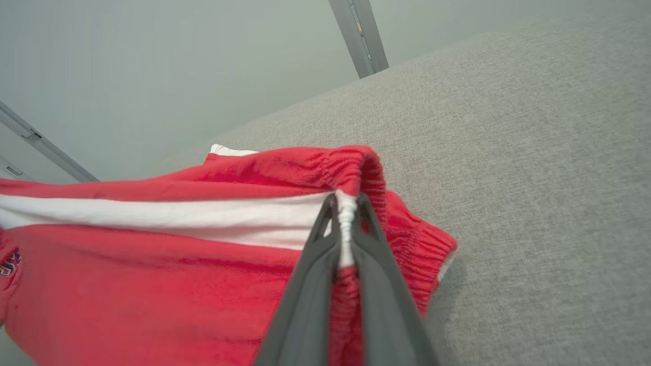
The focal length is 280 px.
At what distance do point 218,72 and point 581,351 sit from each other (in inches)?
29.47

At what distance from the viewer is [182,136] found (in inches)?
31.73

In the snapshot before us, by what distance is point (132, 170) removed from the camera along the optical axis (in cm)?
90.4

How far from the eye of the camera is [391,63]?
62.6 cm

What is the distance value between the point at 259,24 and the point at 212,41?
0.119 meters

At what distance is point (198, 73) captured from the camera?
26.53 inches

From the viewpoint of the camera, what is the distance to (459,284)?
131mm

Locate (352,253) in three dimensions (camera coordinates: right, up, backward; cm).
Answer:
(0.8, -2.0, -7.9)

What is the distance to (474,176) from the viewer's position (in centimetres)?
16.6

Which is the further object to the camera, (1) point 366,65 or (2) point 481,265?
(1) point 366,65

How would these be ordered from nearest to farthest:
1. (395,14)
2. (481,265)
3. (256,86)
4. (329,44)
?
(481,265), (395,14), (329,44), (256,86)

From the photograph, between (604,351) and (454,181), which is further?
(454,181)

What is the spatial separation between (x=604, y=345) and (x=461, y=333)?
0.168 ft

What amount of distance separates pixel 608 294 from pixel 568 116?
0.379 feet

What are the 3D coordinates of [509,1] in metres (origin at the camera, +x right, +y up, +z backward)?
(0.367, 0.362, -0.517)

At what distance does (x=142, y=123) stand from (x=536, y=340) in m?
0.940

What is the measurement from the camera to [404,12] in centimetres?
55.3

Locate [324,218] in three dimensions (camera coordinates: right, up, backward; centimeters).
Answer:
(0.0, -1.2, -9.1)

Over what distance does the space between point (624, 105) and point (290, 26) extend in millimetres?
581

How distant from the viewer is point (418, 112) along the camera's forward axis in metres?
0.236

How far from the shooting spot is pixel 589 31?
221 millimetres

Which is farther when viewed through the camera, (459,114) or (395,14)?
(395,14)

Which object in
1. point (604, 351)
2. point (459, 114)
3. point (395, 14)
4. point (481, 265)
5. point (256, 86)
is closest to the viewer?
point (604, 351)
